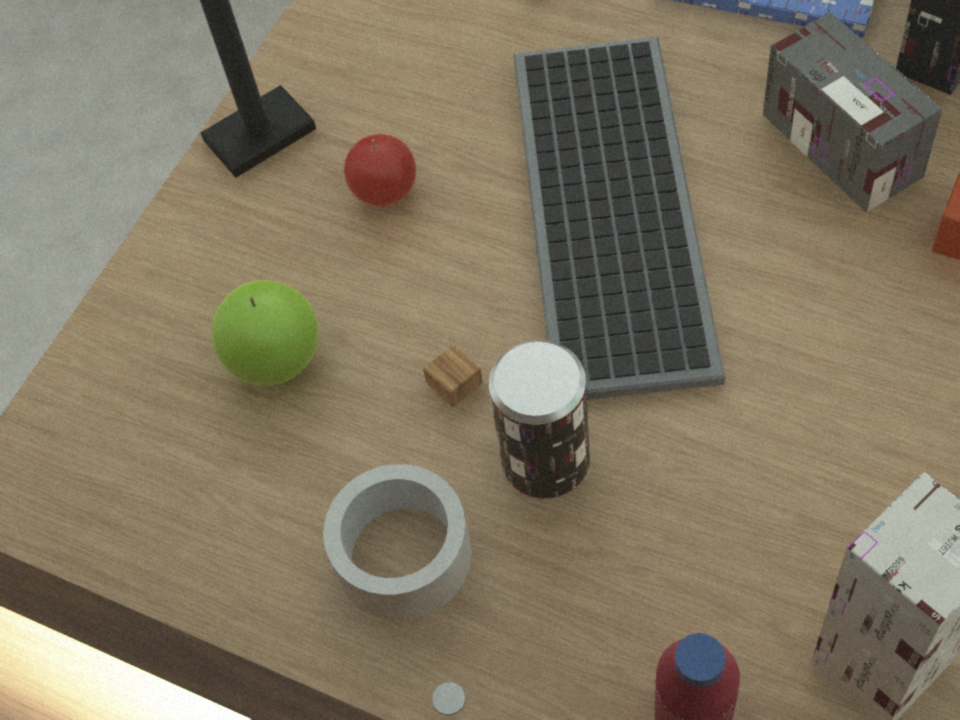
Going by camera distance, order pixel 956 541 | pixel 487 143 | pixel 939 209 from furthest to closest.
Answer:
pixel 487 143
pixel 939 209
pixel 956 541

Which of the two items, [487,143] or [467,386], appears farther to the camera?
[487,143]

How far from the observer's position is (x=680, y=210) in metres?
1.147

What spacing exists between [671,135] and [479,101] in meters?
0.177

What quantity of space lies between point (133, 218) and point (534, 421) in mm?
1456

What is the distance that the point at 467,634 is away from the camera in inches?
38.99

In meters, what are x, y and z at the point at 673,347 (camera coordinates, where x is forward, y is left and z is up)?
(1.079, -0.148, 0.010)

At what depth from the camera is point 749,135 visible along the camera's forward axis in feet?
3.947

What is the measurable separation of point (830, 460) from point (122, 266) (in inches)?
23.62

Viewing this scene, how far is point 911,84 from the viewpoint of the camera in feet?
3.632

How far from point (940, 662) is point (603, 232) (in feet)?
1.412

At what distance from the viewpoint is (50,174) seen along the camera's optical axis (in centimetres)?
230.9

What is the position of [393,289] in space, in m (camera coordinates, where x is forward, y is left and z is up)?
(1.152, 0.071, 0.058)

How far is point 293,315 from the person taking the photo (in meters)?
1.066

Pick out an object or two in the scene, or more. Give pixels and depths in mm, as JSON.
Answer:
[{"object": "box", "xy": [850, 111], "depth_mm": 1098}, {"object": "bottle", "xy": [696, 680], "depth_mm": 843}]

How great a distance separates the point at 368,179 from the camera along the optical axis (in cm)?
115.7

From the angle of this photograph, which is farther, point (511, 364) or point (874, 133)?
point (874, 133)

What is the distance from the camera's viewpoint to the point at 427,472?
1006mm
